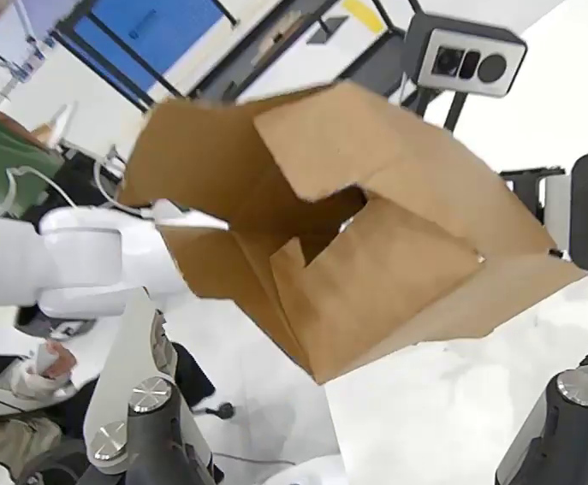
The spot at (264, 24) lies at roughly 1.4m from the camera.
Comparing the spot at (297, 427) with the spot at (21, 73), the nearer to the camera is the spot at (297, 427).
Along the optical axis, the spot at (86, 125) is offset behind the spot at (448, 79) by 3.9m.
The distance from the camera to the spot at (243, 369) is 1.5m.
Seen from the camera, the spot at (50, 444) lies at a depth of 1.0m.
In the real scene, the spot at (297, 427) and the spot at (21, 73) are separated by 4.5m, point to point.
